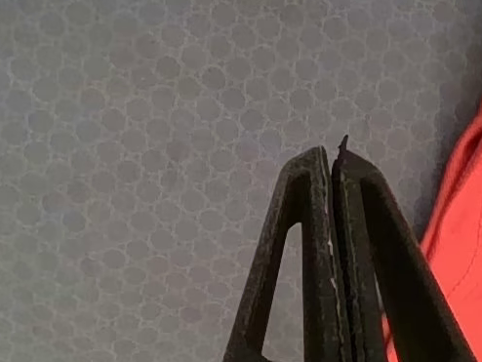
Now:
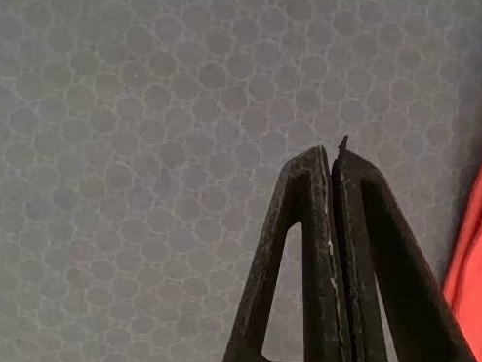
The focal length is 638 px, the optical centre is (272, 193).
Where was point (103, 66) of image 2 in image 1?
[114, 70]
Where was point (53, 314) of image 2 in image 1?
[67, 302]
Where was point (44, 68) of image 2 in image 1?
[59, 72]
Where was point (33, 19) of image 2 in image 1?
[49, 27]
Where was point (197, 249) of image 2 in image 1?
[201, 238]
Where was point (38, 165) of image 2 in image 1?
[54, 161]
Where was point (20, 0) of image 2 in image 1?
[38, 10]
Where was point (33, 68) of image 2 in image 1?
[49, 73]
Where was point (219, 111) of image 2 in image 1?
[220, 110]
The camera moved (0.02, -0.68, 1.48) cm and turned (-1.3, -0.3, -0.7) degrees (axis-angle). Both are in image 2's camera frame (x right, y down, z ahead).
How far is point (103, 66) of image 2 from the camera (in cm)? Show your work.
In image 1: (114, 70)
Lens distortion: small
With the camera's turn undone = (114, 70) rotated by (1.3, 0.3, 0.7) degrees = (118, 53)
Shift in x = 118 − 103 = 15 px
Pixels from centre = 118 − 272 = -154 px
Depth = (focal length × move right − pixels from centre × move ahead) / shift = (638 × 0.02 − (-154) × 1.48) / 15 = (12.76 − (-227.92)) / 15 = 240.68 / 15 = 16.0 cm
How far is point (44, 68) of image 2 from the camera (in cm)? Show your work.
In image 1: (59, 72)
Lens distortion: small
With the camera's turn undone = (59, 72) rotated by (1.3, 0.3, 0.7) degrees = (63, 55)
Shift in x = 63 − 44 = 19 px
Pixels from centre = 63 − 272 = -209 px
Depth = (focal length × move right − pixels from centre × move ahead) / shift = (638 × 0.02 − (-209) × 1.48) / 19 = (12.76 − (-309.32)) / 19 = 322.08 / 19 = 17.0 cm
